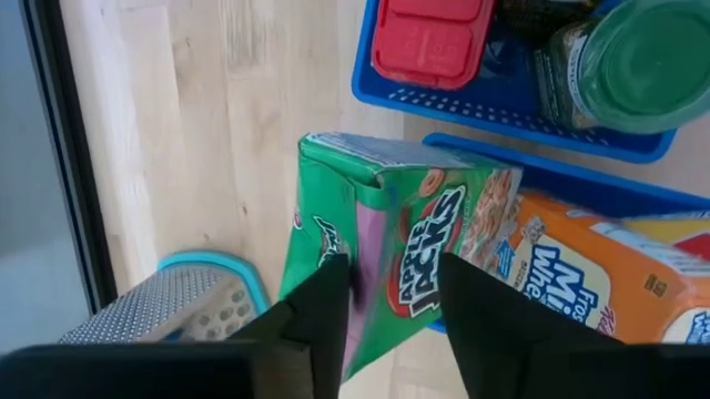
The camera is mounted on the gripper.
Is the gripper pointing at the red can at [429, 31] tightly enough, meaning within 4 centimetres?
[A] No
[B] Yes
A
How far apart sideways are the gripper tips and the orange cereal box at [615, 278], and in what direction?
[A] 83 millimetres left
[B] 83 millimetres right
B
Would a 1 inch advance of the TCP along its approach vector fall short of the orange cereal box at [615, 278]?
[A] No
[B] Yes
A
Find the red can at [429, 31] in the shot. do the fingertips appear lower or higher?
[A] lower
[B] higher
A
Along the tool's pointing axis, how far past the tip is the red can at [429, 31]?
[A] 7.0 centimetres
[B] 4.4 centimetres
A
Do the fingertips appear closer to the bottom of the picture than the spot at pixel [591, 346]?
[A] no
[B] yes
A
